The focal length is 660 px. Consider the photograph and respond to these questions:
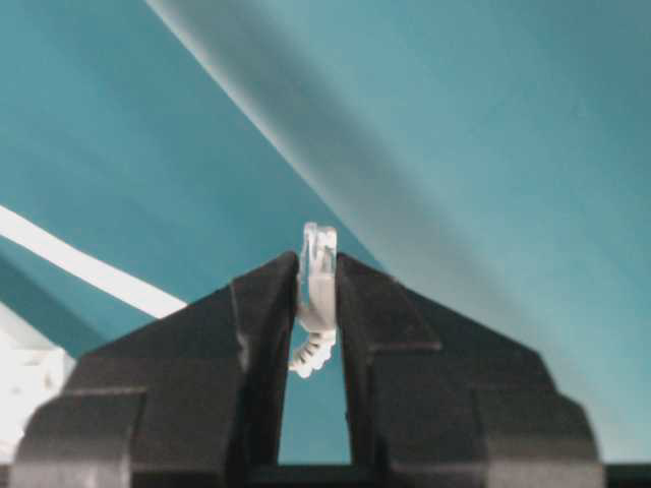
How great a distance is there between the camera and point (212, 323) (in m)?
0.10

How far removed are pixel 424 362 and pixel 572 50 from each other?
0.804ft

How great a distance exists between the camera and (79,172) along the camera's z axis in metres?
0.27

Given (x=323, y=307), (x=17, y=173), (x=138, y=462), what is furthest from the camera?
(x=17, y=173)

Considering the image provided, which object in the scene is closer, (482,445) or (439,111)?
(482,445)

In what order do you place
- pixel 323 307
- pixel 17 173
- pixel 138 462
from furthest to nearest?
pixel 17 173 → pixel 323 307 → pixel 138 462

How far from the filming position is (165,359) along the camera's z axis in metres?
0.08

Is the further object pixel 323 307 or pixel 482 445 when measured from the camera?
pixel 323 307

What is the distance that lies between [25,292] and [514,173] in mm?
209

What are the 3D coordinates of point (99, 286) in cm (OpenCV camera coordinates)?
(-8.9, 1.3, 26.6)

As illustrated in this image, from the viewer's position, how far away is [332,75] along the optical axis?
27.6 centimetres

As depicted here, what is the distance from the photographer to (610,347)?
0.33 metres

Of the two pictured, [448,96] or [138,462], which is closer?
[138,462]

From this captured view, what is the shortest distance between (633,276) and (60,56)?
273 mm

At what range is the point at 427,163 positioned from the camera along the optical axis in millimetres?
290

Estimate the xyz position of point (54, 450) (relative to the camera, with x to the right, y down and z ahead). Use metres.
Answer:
(-0.027, 0.020, 0.067)

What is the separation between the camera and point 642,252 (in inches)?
12.42

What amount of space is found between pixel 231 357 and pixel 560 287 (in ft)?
0.86

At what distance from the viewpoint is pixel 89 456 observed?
6.6cm

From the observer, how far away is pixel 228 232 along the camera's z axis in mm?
286

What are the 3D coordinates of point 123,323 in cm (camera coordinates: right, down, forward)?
(-8.0, 2.8, 26.6)

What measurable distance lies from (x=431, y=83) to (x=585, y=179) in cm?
8.5

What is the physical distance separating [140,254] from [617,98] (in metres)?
0.22
